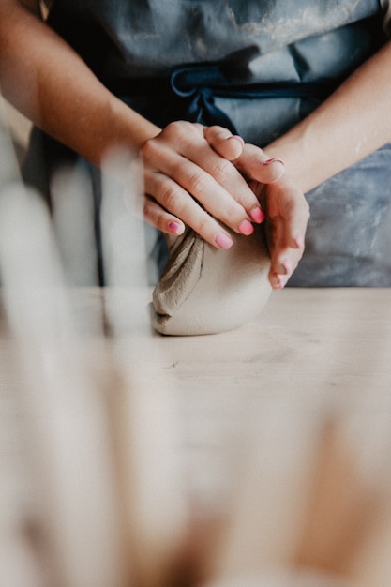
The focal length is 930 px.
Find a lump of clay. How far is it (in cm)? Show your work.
Location: (211, 284)
Endpoints: (151, 316), (268, 254)
Apparent span = sqrt((268 - 151)^2 + (316 - 254)^2) = 132 px
Actual span ≈ 14.0 cm
Distance = focal length * actual span / apparent span = 930 * 14.0 / 132 = 98.6 cm
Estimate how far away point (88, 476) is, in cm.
79.2
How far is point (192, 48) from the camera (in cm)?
109.8
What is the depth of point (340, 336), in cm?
102.9
